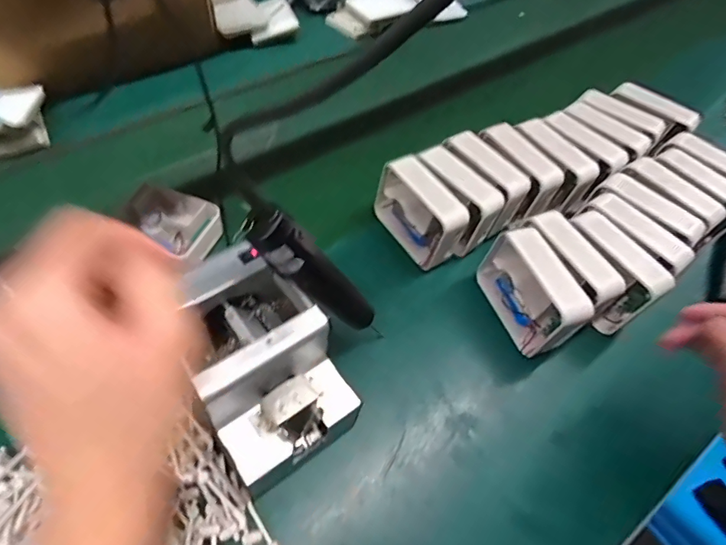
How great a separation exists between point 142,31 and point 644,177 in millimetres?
826

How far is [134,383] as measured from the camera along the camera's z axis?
169mm

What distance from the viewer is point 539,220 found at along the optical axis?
1.804 feet

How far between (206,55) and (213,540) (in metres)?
0.83

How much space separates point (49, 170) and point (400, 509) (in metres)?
0.63

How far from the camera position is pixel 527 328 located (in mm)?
552

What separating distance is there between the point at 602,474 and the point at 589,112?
48.3 centimetres

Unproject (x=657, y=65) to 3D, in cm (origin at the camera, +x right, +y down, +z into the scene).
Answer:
(75.7, -53.8, 125.7)

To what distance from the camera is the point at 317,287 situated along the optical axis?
42.3 centimetres

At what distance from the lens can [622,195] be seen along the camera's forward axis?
0.59 metres

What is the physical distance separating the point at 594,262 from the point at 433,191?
19.4 cm

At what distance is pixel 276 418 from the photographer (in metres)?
0.38

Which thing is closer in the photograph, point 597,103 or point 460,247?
point 460,247

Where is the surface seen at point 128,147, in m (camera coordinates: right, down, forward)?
(-0.349, -0.185, 0.633)

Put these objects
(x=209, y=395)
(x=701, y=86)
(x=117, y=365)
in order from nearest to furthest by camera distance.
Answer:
(x=117, y=365), (x=209, y=395), (x=701, y=86)

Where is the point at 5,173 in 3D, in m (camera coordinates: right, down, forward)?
(-0.507, -0.140, 0.585)

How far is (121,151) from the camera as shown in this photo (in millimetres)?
629

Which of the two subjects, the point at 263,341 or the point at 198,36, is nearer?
the point at 263,341

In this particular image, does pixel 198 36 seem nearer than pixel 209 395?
No

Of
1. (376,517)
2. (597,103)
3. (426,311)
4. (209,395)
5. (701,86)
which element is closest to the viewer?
(209,395)

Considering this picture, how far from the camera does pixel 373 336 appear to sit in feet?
1.79

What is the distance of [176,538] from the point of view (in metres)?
0.38

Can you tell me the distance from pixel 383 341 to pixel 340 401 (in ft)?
0.48
